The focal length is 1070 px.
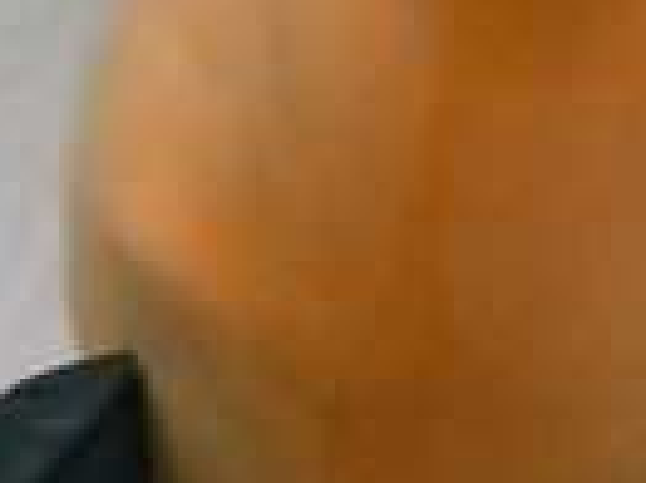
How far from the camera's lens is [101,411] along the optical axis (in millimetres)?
85

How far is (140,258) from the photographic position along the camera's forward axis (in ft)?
0.298

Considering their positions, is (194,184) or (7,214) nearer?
(194,184)

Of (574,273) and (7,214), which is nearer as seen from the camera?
(574,273)

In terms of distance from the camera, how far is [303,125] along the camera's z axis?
8.2 cm

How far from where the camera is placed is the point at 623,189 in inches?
2.82

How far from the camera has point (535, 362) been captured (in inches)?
2.94

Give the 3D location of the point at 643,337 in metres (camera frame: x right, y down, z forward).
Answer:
(0.023, 0.007, 0.073)

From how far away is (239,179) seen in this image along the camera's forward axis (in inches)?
3.40

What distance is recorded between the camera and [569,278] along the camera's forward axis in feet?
0.240

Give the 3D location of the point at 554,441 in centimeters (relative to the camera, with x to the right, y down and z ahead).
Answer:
(1.7, 1.5, 7.6)

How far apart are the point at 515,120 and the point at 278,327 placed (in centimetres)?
2.4

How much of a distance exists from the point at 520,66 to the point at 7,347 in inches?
5.57

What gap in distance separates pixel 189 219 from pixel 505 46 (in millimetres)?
30

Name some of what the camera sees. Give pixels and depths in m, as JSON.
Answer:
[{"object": "plush", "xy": [589, 243], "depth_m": 0.072}]

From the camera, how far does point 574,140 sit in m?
0.072
